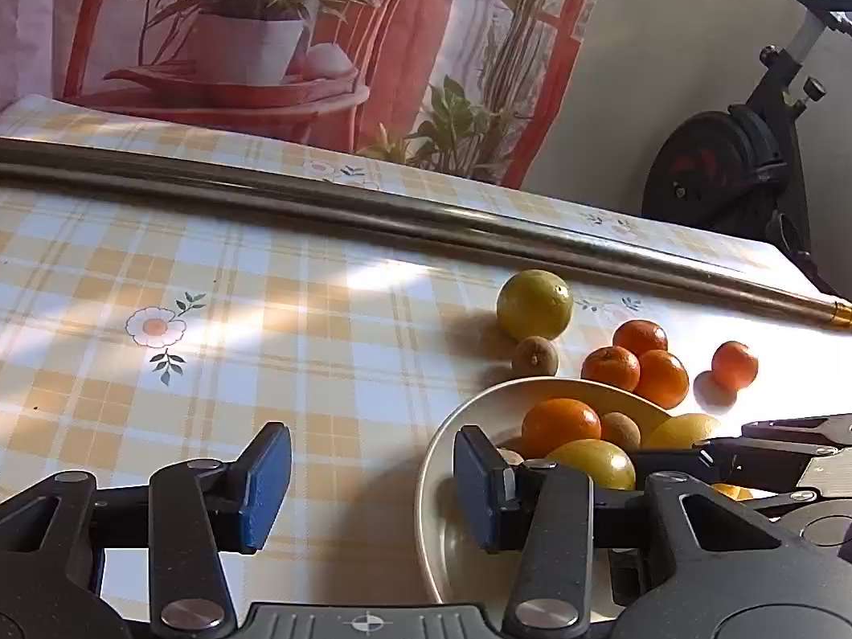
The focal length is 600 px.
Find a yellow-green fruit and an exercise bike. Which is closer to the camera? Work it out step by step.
Yellow-green fruit: at (534, 304), depth ≈ 34.5 cm
Exercise bike: at (726, 173), depth ≈ 119.9 cm
Comparison: 34.5 < 119.9
Closer to the camera: yellow-green fruit
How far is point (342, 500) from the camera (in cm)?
24.2
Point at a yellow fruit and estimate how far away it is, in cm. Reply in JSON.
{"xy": [682, 431], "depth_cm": 25.1}
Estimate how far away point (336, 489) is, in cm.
24.6
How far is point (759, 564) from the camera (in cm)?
6.1
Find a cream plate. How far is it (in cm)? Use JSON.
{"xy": [458, 572], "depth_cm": 21.7}
